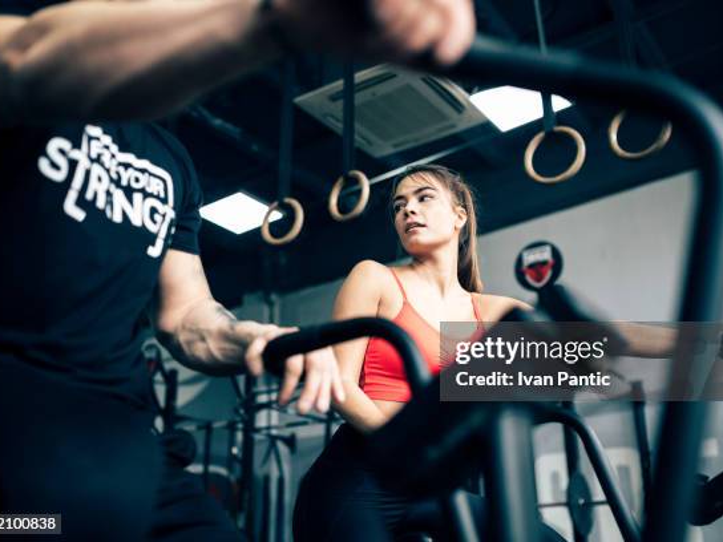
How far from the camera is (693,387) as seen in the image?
0.51 m

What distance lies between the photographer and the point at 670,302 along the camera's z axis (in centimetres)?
456

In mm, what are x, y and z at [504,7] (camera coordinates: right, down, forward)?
(867, -1600, 3936)

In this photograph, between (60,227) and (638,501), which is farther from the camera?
(638,501)

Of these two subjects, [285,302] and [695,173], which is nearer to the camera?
[695,173]

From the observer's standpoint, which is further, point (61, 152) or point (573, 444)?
point (573, 444)

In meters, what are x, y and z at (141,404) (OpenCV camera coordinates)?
(-0.35, 0.22, 1.05)

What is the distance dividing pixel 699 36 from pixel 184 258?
410 centimetres

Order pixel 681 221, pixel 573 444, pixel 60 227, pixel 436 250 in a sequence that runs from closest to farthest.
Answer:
pixel 60 227, pixel 436 250, pixel 573 444, pixel 681 221

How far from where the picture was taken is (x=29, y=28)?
2.07 ft

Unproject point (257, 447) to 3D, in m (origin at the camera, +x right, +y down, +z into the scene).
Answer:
(-1.17, 1.97, 7.29)

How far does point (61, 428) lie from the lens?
86 cm

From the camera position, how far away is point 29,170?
92cm

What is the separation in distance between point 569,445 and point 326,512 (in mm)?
2679

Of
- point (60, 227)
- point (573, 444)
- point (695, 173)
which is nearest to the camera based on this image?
point (695, 173)

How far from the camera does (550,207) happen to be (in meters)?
5.21

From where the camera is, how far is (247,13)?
21.7 inches

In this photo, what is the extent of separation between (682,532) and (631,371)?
390cm

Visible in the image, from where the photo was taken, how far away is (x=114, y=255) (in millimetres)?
1025

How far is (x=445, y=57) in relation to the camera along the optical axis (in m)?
0.50

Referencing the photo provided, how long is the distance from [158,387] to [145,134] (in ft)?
26.1

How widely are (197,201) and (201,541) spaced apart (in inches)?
27.4

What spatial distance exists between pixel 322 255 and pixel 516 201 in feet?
6.99
